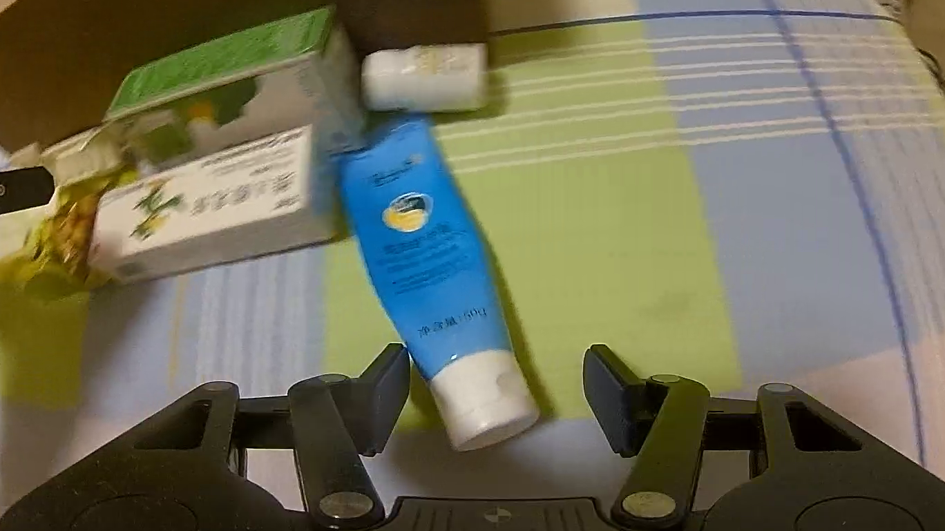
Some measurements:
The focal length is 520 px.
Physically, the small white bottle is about 5.2 centimeters in length.
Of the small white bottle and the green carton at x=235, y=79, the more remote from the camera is the small white bottle.
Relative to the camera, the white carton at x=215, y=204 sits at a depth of 18.3 centimeters.
